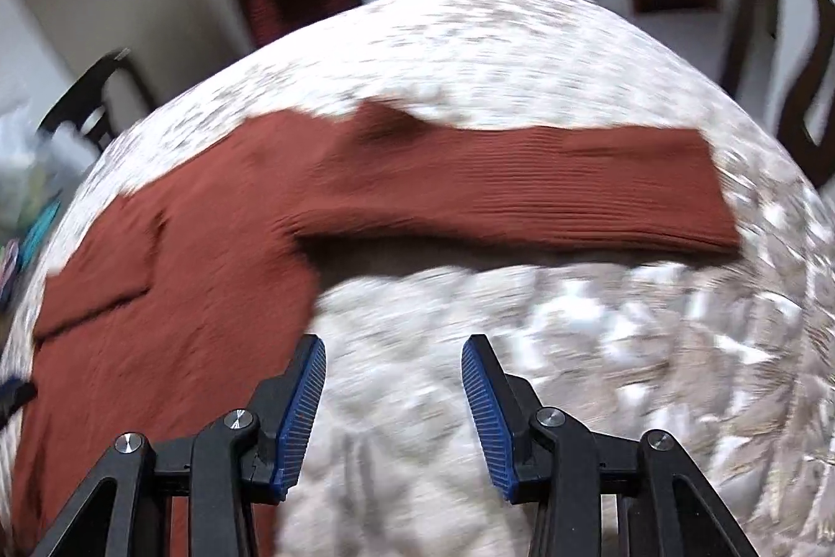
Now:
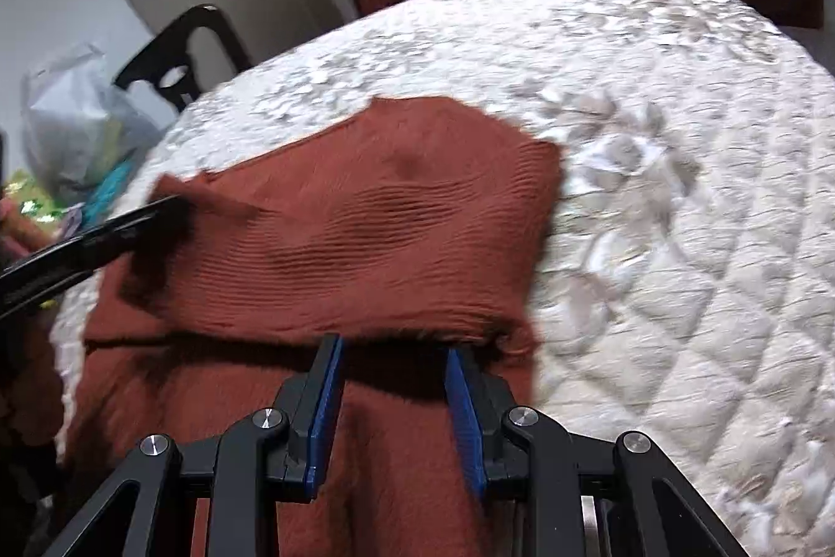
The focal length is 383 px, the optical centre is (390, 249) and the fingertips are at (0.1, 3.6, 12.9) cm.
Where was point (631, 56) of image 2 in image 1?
[442, 52]
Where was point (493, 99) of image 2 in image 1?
[327, 104]
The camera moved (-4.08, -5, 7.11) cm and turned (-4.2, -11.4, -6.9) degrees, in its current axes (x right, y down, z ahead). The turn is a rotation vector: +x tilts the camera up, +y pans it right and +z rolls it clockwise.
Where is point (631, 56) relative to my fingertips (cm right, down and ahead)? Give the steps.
Match in image 1: (442, 52)
Lens distortion: too large to triangulate
Depth by eye ≈ 19.8 cm
Right of the camera ≈ 16.4 cm
Down from the camera ≈ -13.2 cm
Offset = (right, down, depth) − fingertips = (16.4, -13.2, 19.8) − (0.1, 3.6, 12.9) = (16.3, -16.8, 6.9) cm
Is that point where the fingertips would close? no
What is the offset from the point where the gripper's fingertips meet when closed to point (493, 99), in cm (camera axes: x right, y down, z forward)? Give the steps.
Match in image 1: (327, 104)
Lens distortion: too large to triangulate
Depth by eye ≈ 22.5 cm
Right of the camera ≈ 6.6 cm
Down from the camera ≈ -9.6 cm
Offset = (right, down, depth) − fingertips = (6.6, -9.6, 22.5) − (0.1, 3.6, 12.9) = (6.5, -13.2, 9.6) cm
Is that point where the fingertips would close? no
